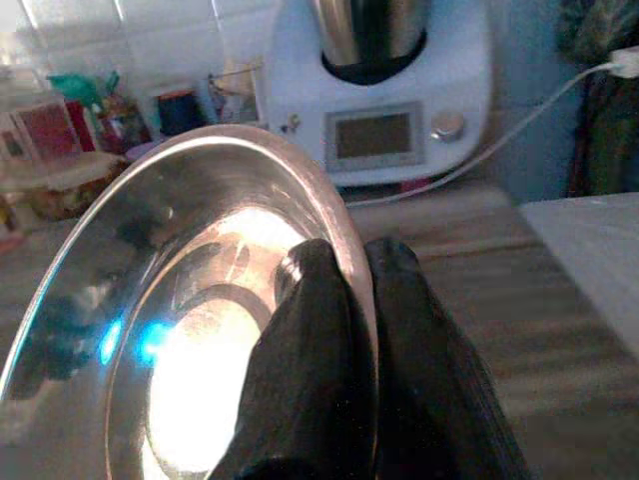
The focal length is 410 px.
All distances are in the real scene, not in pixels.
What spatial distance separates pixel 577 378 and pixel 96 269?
0.788ft

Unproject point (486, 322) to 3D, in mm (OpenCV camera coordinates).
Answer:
(108, 55, 259)

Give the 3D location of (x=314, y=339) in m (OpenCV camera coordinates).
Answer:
(-0.001, 0.016, 0.062)

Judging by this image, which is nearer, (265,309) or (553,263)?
(265,309)

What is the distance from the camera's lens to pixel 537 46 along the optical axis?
0.600 m

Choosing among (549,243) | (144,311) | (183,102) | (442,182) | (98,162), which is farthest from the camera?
(183,102)

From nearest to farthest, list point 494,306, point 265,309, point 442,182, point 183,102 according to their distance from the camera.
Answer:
point 265,309 → point 494,306 → point 442,182 → point 183,102

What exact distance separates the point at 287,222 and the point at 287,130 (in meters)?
0.386

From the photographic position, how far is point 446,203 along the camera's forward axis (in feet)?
1.407

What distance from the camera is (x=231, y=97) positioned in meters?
0.693

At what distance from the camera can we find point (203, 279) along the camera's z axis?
0.164 meters

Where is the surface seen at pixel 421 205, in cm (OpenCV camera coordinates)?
(11.1, -3.3, 43.6)

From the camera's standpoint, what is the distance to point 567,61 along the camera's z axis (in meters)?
0.592

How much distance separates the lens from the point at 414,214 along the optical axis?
0.420 m

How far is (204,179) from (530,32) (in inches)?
24.87

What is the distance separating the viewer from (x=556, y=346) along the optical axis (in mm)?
233

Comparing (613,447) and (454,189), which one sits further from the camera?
(454,189)

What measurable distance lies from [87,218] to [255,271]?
0.242ft

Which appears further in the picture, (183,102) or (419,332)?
(183,102)

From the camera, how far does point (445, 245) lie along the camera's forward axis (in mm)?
356

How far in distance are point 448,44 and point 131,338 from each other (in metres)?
0.464

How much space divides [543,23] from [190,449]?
699 millimetres

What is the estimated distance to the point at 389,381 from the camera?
0.202 feet
